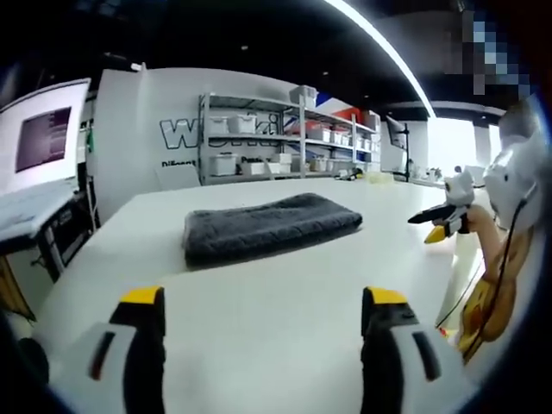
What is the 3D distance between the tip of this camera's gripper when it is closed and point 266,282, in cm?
10.6

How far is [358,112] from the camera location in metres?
4.684

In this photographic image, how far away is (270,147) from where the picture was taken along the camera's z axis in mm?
3189

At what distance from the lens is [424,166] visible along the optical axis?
13.239 ft

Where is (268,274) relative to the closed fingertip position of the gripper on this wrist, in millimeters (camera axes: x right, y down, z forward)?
(-2, 43, 112)

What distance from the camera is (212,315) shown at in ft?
0.519

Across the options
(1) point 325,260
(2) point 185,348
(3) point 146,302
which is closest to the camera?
(3) point 146,302

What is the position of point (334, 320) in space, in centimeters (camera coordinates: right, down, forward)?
(6.3, 11.5, 15.0)

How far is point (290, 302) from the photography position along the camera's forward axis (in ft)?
0.600

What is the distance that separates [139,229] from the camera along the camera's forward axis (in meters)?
0.373

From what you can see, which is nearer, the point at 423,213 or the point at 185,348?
the point at 185,348

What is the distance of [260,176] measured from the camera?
2598 mm

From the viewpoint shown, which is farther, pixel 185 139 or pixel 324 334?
pixel 185 139

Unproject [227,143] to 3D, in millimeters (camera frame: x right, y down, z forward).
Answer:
(-733, -1034, 2782)

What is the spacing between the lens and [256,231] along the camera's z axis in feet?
0.961

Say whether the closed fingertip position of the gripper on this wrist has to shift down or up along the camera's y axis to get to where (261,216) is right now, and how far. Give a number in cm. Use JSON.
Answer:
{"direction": "up", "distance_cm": 3.1}

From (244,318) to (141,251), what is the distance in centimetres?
25.1

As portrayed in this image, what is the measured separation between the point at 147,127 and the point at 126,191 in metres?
1.053

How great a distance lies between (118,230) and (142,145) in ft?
8.681

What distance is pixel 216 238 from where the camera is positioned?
0.266 meters

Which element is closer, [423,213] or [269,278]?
[269,278]

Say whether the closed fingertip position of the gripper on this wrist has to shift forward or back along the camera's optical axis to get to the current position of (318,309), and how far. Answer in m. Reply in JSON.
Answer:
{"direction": "forward", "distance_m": 0.045}

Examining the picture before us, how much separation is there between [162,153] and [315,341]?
9.991 ft

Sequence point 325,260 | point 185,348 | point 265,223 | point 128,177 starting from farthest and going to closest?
point 128,177 → point 265,223 → point 325,260 → point 185,348

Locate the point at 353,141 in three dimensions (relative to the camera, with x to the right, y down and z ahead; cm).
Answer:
(193.9, -155.2, 382.9)

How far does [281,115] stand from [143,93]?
269.4cm

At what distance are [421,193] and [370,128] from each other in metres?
4.811
